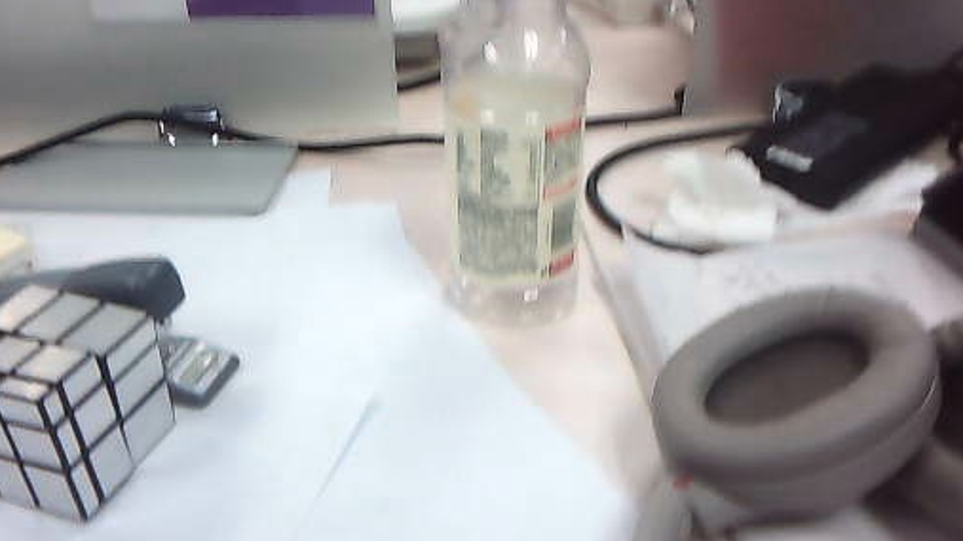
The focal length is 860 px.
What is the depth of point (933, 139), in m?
0.580
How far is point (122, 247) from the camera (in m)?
0.484
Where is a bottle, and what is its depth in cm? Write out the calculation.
Pixel: (515, 78)
Edges: (447, 91), (584, 91)
Apparent span = 584 − 447 = 137 px
True span ≈ 5.8 cm
Distance from the camera = focal length × true span ÷ apparent span = 860 × 5.8 ÷ 137 = 36.4 cm
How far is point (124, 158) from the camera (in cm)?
57.3
